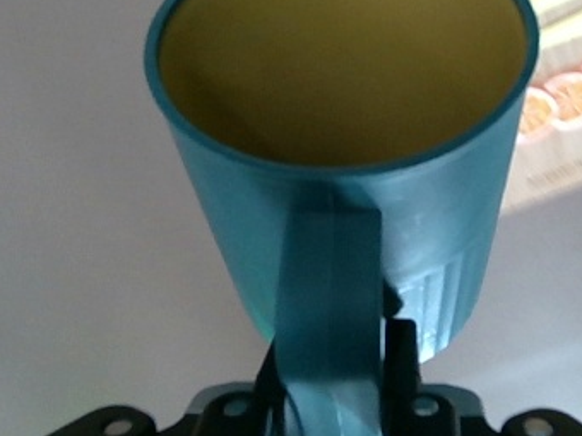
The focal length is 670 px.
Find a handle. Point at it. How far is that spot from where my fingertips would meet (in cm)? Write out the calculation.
Where the fingertips would meet: at (345, 382), depth ~ 16.4 cm
Handle: at (331, 274), depth ~ 10.8 cm
Forward = object depth - fingertip depth = 10.8 - 16.4 = -5.6 cm
Right of the fingertips ~ 0.1 cm
Down from the fingertips ~ -3.9 cm
Total distance = sqrt(forward**2 + right**2 + down**2) = sqrt((-5.6)**2 + 0.1**2 + (-3.9)**2) = 6.8 cm
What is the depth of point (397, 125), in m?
0.187
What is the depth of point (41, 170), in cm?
55.9
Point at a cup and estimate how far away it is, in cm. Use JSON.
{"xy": [341, 65], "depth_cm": 17.6}
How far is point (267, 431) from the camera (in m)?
0.112
